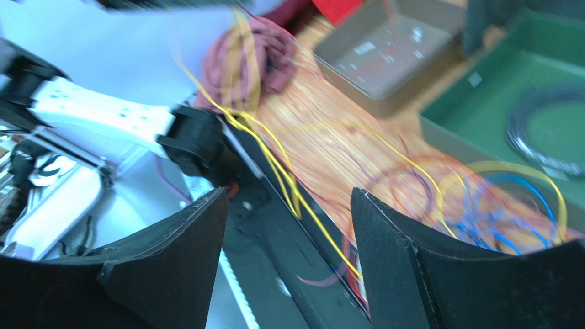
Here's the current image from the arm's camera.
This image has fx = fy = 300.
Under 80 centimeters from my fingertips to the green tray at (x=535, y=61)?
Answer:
Yep.
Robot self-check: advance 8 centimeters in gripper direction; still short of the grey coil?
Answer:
Yep.
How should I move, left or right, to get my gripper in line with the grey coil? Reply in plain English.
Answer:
The answer is right.
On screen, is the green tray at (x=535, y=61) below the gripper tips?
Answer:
Nope.
